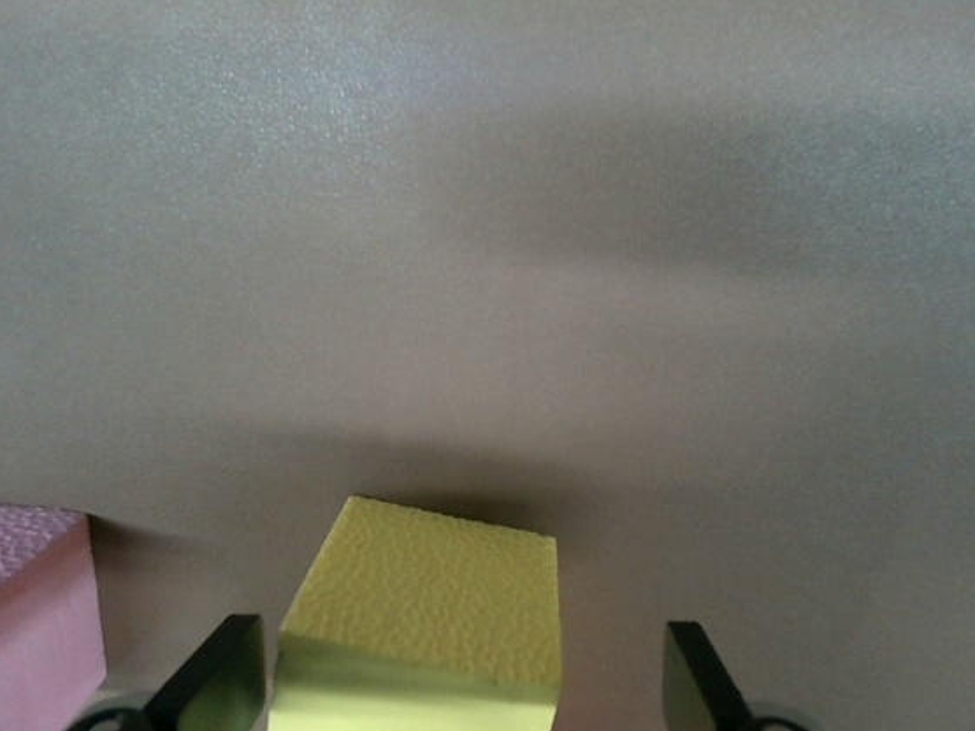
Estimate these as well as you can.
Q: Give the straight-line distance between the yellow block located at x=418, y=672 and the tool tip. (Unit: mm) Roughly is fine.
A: It measures 28 millimetres.
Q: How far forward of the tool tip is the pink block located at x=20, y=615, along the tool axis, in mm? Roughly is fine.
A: Estimated 13 millimetres.
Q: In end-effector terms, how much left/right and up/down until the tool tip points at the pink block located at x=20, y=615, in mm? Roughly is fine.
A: That's 118 millimetres to the left and 4 millimetres up.
